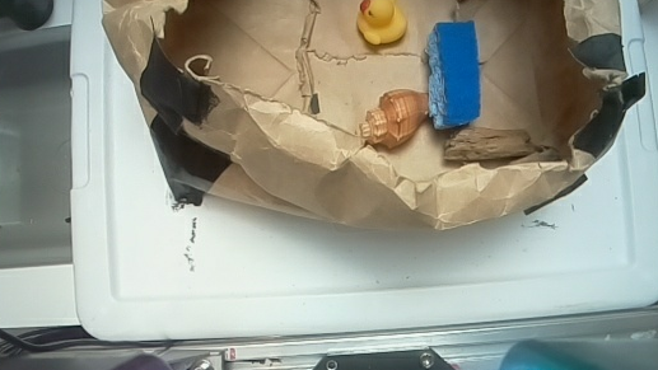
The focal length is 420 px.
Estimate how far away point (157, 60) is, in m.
0.19
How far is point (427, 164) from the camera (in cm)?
28.1
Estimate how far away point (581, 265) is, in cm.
27.0
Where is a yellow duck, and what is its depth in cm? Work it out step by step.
Position in the image: (382, 23)
Edge pixels: (357, 23), (404, 16)
Size in the image = √((404 - 357)² + (23 - 16)²) = 48 px
True size ≈ 3.2 cm
Distance = focal length × true size / size in the image = 420 × 3.2 / 48 = 28.0 cm
